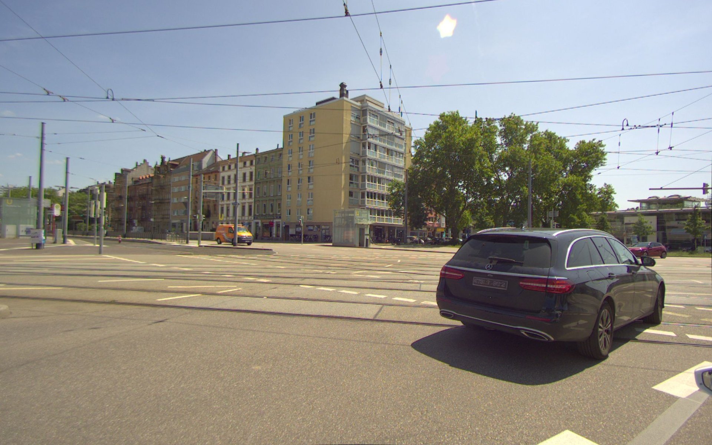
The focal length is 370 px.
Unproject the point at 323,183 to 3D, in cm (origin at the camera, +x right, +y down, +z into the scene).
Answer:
(-598, -681, 6128)

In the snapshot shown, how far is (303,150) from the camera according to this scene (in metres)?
64.8

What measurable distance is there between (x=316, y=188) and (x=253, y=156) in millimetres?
20466

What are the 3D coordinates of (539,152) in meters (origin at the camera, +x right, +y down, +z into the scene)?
(27.09, -10.53, 54.70)

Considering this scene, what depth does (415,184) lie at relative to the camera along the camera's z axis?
60.4m

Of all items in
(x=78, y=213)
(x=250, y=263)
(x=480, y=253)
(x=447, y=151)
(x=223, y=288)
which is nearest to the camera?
(x=480, y=253)

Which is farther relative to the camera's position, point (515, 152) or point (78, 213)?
point (78, 213)

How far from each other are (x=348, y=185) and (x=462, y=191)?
63.9ft

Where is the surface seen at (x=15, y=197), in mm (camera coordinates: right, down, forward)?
(-37047, -2826, 39386)

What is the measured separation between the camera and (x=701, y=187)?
30031mm

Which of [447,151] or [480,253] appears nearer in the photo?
[480,253]

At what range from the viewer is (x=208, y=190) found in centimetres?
3893

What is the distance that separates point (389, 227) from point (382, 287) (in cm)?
6117

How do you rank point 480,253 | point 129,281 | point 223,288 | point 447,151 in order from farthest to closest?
1. point 447,151
2. point 129,281
3. point 223,288
4. point 480,253

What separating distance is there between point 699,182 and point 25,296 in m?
41.7

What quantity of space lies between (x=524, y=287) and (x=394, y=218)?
65.1 meters

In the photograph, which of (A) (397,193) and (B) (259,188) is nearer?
(A) (397,193)

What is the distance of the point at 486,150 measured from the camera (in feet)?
188

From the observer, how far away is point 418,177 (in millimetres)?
55836

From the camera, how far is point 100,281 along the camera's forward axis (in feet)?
29.2

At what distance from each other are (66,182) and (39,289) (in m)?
31.6

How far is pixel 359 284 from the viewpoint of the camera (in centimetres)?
968

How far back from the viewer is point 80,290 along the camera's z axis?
24.9ft
